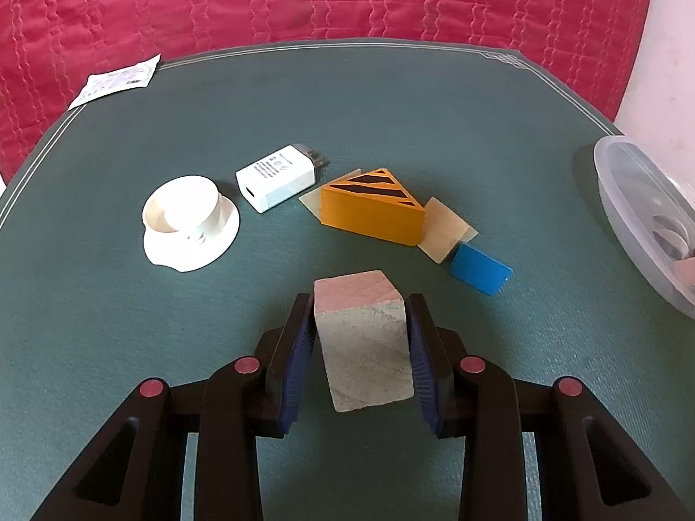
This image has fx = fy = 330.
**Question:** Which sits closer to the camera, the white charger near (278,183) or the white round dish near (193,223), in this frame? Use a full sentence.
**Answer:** Weighing the white charger near (278,183) against the white round dish near (193,223) for camera distance, the nearer is the white round dish.

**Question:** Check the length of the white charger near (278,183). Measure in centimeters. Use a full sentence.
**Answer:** In the real world, the longest dimension of the white charger near (278,183) is about 5.1 centimeters.

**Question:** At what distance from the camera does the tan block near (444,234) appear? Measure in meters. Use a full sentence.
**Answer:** Relative to the camera, the tan block near (444,234) sits at a depth of 0.182 meters.

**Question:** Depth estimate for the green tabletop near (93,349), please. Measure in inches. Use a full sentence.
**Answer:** From the viewpoint of this photo, the green tabletop near (93,349) is 4.9 inches away.

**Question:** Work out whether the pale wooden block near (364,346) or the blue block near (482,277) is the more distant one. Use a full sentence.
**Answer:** Measured from the camera, the farther of the pale wooden block near (364,346) and the blue block near (482,277) is the blue block.

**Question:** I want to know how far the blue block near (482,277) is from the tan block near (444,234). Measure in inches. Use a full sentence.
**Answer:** Between the blue block near (482,277) and the tan block near (444,234), the distance is 1.3 inches.

